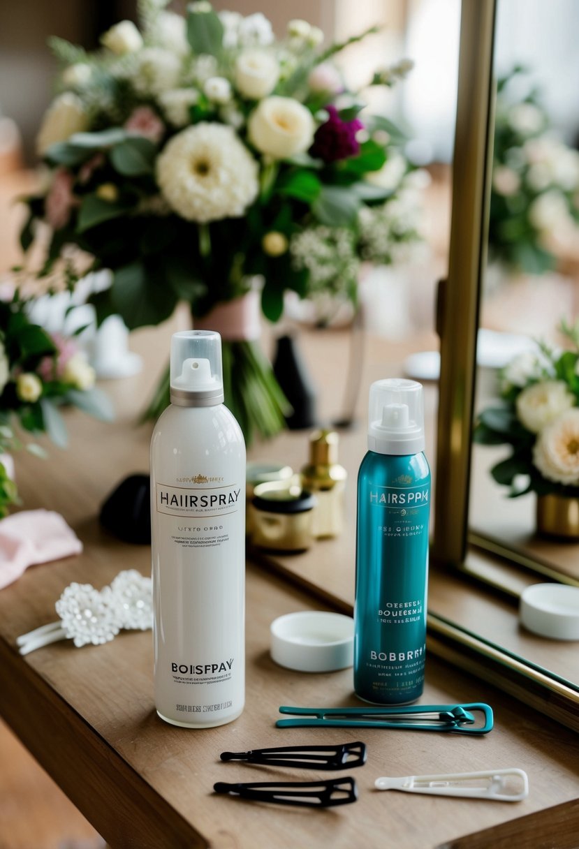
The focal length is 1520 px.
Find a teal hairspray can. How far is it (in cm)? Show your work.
Pixel: (392, 549)
Edges: (387, 704), (394, 378)
Span in pixels = √((394 - 387)² + (704 - 378)²) = 326 px
Physical span ≈ 18.9 cm
Distance = focal length × physical span / span in pixels = 1520 × 18.9 / 326 = 88.1 cm
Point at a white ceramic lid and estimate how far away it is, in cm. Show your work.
Pixel: (313, 641)
Edges: (271, 640), (353, 641)
Span in pixels = √((353 - 271)² + (641 - 640)²) = 82 px
Physical span ≈ 5.2 cm
Distance = focal length × physical span / span in pixels = 1520 × 5.2 / 82 = 96.4 cm
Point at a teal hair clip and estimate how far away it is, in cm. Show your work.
Pixel: (394, 718)
Edges: (279, 719), (491, 718)
Span in pixels = √((491 - 279)² + (719 - 718)²) = 212 px
Physical span ≈ 12.5 cm
Distance = focal length × physical span / span in pixels = 1520 × 12.5 / 212 = 89.6 cm
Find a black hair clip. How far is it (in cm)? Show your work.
Pixel: (304, 757)
Edges: (221, 757), (365, 757)
Span in pixels = 365 - 221 = 144 px
Physical span ≈ 8.1 cm
Distance = focal length × physical span / span in pixels = 1520 × 8.1 / 144 = 85.5 cm
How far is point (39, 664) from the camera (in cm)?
97.1
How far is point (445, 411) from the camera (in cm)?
106.0
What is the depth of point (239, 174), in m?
1.178
